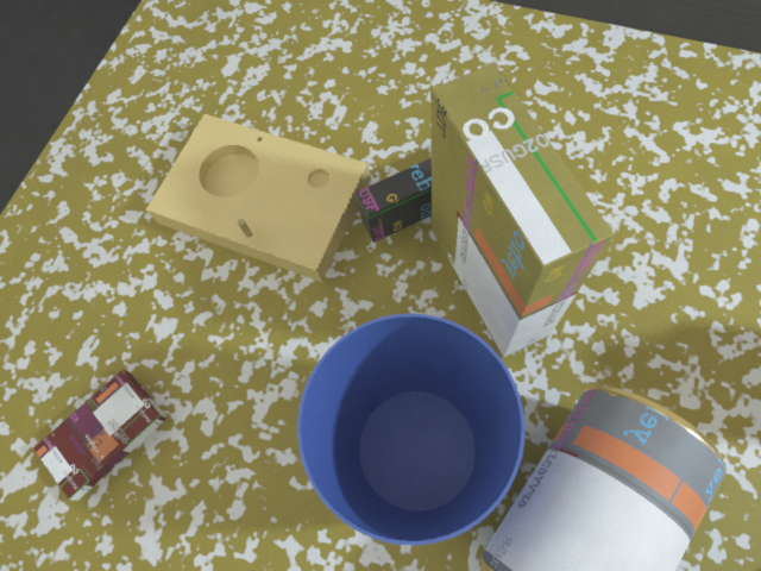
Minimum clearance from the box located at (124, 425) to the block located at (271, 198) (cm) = 10.1
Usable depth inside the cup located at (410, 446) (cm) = 10.9
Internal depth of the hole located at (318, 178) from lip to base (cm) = 0.5
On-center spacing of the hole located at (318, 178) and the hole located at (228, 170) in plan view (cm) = 6.5
